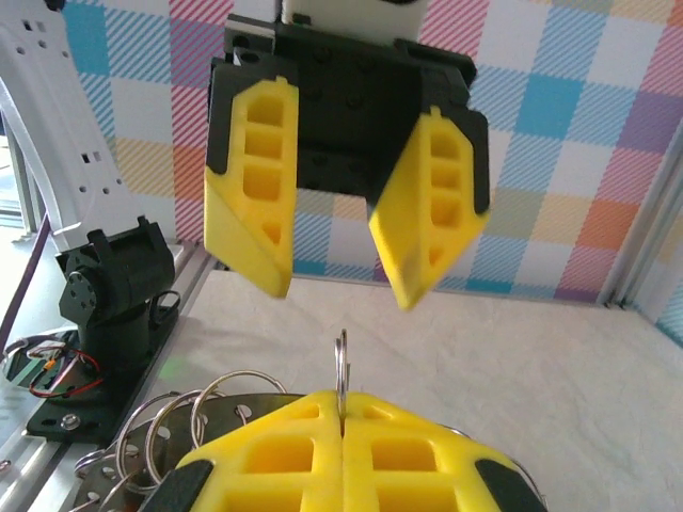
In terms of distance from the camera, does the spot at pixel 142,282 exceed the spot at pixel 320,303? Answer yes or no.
No.
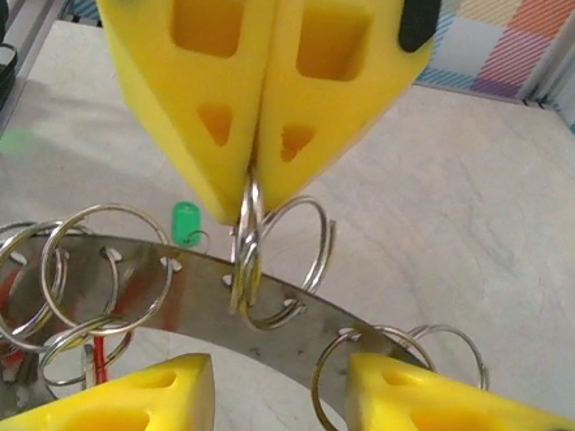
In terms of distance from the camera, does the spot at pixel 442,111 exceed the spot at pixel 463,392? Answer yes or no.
Yes.
